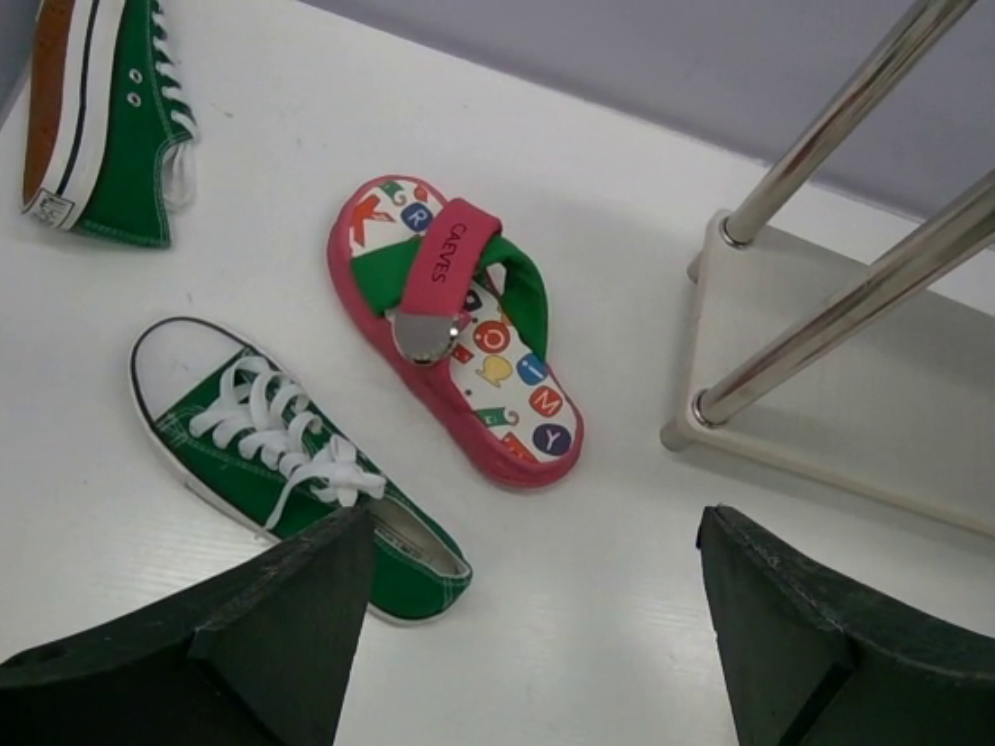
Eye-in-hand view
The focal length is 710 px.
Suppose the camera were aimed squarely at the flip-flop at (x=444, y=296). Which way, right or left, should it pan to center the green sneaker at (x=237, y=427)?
left
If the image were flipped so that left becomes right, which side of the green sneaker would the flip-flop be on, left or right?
left
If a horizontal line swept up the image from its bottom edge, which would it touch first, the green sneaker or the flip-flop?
the green sneaker
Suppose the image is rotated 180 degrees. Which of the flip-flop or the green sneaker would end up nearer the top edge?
the green sneaker
